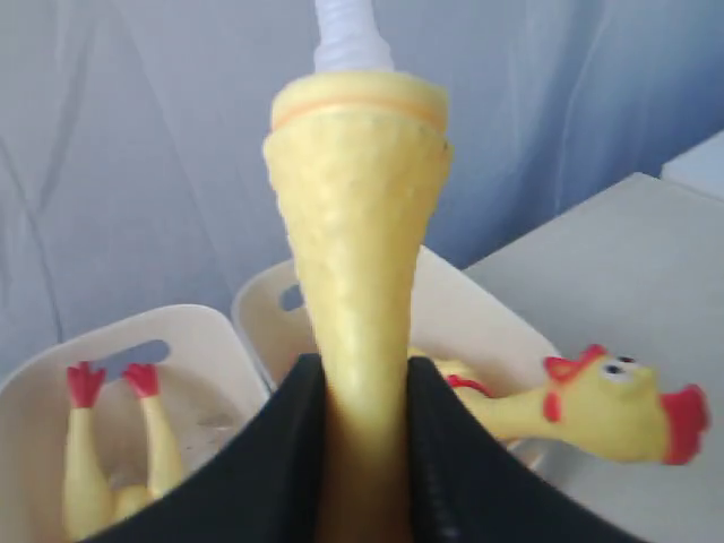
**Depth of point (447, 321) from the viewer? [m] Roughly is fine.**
0.49 m

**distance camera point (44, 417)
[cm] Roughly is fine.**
42 cm

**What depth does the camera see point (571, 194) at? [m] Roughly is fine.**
0.98 m

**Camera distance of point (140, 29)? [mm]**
485 mm

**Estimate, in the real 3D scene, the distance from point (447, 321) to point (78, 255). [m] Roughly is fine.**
0.36 m

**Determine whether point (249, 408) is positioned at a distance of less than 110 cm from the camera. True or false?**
true

